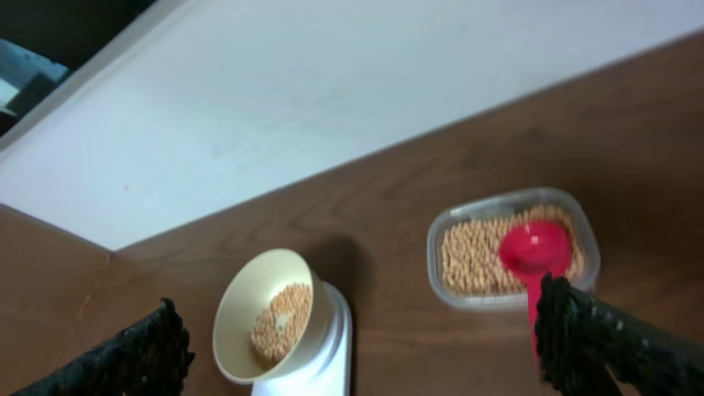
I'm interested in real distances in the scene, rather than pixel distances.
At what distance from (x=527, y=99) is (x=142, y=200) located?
2.686 feet

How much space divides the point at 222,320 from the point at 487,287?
35.0 centimetres

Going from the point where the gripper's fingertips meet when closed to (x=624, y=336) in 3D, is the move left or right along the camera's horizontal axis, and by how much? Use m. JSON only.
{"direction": "right", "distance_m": 0.050}

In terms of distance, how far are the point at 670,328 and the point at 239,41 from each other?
1.917 ft

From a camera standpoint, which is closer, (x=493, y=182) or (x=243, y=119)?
(x=493, y=182)

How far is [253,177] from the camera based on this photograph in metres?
0.734

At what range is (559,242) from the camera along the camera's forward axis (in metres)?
0.343

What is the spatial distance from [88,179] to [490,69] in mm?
829

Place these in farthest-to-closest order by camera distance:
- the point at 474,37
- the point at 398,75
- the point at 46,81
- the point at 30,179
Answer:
the point at 30,179 → the point at 46,81 → the point at 398,75 → the point at 474,37

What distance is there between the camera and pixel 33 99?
67.5cm

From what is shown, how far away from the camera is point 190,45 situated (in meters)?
0.509

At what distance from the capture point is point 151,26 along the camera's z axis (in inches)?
19.47

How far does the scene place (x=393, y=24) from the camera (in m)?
0.468

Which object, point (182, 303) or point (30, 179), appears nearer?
point (182, 303)

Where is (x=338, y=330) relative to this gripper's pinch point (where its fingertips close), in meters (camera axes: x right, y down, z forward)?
(-0.013, 0.138, 0.364)

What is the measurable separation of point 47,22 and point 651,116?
0.907 m

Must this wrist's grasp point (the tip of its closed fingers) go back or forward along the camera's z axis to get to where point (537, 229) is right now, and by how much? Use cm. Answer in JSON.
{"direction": "forward", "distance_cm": 26.8}

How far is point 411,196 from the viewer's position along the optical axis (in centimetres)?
55.6

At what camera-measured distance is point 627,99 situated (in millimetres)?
456

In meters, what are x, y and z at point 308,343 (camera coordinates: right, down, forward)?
(-0.047, 0.172, 0.415)

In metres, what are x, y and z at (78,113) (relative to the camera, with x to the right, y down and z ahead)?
(-0.475, -0.145, 0.622)

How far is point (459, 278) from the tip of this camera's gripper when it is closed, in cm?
32.1

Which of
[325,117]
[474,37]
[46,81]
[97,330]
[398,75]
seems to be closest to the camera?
[474,37]

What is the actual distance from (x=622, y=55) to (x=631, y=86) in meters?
0.055

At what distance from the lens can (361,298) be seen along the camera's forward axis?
0.505 meters

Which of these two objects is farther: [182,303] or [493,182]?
[182,303]

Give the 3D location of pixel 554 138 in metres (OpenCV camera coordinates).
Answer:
(0.279, -0.079, 0.480)
